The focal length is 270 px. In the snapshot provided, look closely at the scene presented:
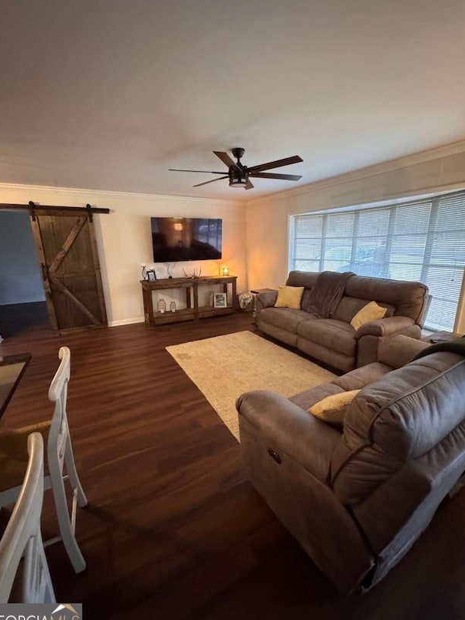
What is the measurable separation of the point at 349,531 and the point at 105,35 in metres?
2.37

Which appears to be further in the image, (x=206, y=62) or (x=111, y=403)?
(x=111, y=403)

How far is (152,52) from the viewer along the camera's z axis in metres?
1.35

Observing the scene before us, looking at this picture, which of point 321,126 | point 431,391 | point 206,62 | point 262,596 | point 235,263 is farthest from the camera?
point 235,263

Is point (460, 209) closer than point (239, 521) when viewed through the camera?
No

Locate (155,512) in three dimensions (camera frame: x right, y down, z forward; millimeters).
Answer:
(-450, 1180, 1541)

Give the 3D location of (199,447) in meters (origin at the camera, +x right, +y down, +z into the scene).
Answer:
(-0.26, 1.05, 2.02)

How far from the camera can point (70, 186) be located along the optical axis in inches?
165

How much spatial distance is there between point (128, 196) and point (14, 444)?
14.5ft

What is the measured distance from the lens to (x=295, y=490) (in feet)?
4.04

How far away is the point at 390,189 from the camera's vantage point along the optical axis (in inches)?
133

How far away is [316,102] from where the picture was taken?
73.9 inches

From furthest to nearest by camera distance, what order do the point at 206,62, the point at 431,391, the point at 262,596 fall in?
the point at 206,62 > the point at 262,596 > the point at 431,391

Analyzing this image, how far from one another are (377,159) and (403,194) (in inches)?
20.9

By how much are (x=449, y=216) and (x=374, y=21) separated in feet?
8.90

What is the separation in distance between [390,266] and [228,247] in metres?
3.30

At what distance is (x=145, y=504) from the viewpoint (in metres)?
1.59

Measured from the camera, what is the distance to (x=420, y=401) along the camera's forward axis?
95cm

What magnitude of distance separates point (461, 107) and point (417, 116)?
0.27 m

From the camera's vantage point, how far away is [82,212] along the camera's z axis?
4392 millimetres

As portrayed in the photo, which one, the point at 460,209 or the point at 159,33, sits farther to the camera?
the point at 460,209

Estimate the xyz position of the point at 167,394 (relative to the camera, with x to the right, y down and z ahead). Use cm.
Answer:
(-67, 87, 271)

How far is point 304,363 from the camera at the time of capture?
3.37 m
